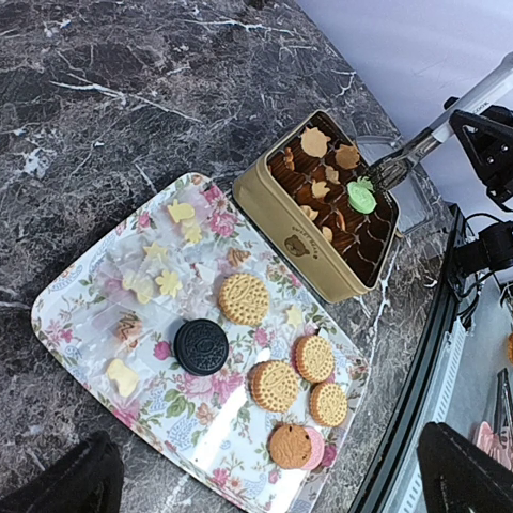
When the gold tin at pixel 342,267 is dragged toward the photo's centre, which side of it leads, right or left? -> left
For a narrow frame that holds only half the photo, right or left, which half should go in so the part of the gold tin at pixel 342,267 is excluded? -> left
